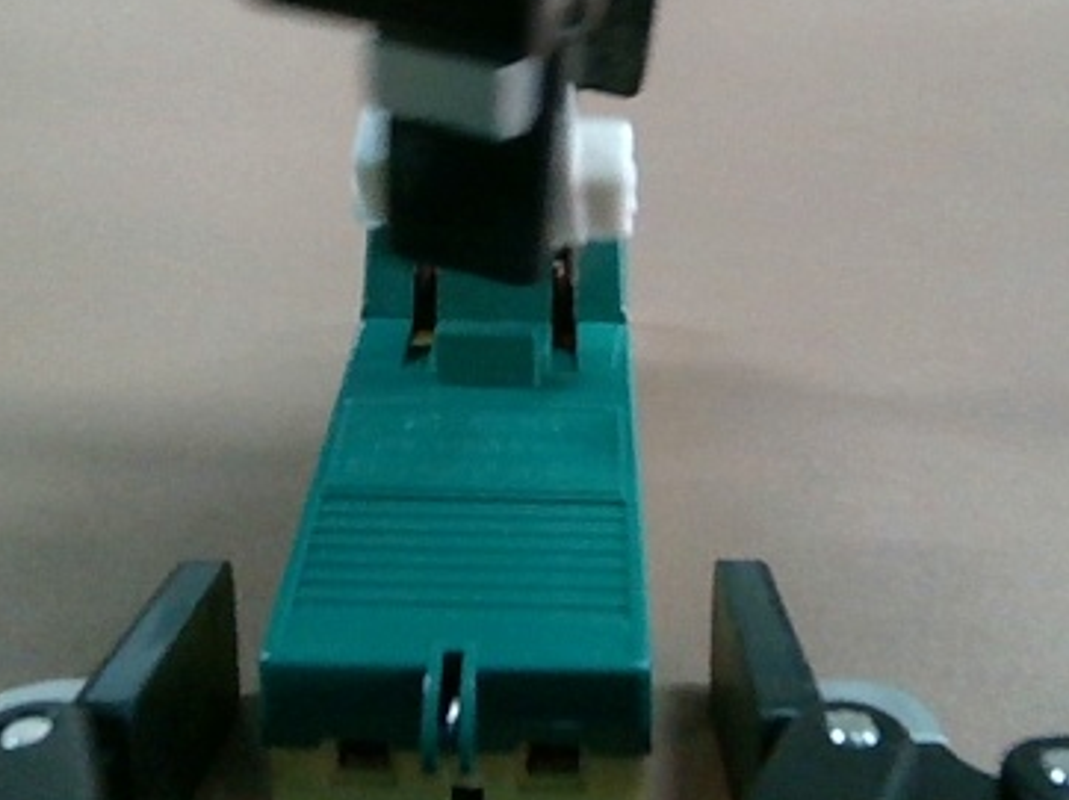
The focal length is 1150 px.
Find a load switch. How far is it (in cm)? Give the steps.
Pixel: (471, 547)
Edges: (295, 547), (646, 551)
Size in the image = sqrt((646 - 295)^2 + (551 - 547)^2) = 351 px
True size ≈ 4.3 cm
Depth = focal length * true size / size in the image = 1150 * 4.3 / 351 = 14.1 cm
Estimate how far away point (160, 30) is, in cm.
43.9
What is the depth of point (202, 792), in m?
0.143
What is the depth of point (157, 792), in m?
0.126
